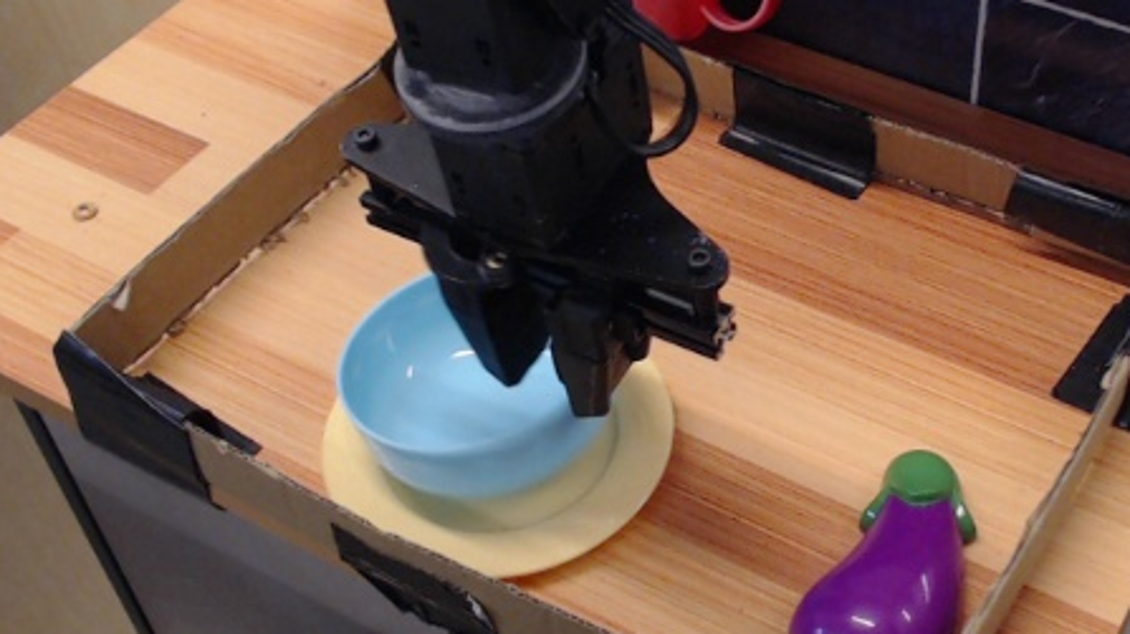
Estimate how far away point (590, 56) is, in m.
0.328
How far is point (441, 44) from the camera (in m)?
0.303
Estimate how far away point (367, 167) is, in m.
0.365
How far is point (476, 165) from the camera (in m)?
0.332
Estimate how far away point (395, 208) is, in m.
0.381
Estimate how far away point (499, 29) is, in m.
0.293
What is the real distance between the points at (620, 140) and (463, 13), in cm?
7.1
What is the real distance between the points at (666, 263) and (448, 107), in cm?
6.1
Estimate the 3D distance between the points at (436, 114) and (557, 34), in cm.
3.0
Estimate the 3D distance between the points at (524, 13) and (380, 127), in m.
0.090
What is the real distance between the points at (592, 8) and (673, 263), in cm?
6.3
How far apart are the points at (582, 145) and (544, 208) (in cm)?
1.7
